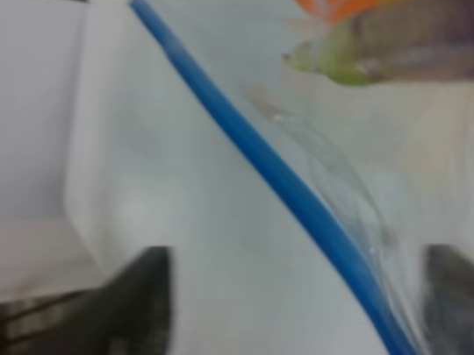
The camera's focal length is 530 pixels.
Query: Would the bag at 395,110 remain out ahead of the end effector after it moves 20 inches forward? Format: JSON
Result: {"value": false}
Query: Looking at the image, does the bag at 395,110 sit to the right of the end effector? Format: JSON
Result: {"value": true}
